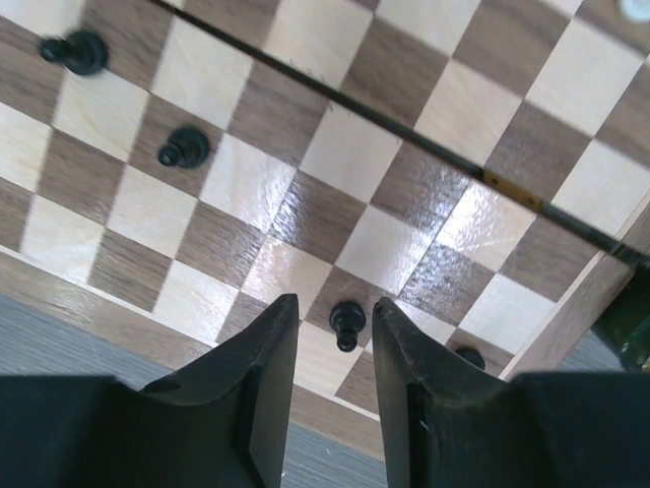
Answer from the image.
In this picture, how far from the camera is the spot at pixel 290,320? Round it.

12 cm

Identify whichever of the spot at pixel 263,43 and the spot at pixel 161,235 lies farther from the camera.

the spot at pixel 161,235

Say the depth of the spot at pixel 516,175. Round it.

17 cm

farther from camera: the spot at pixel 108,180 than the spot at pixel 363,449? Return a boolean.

false

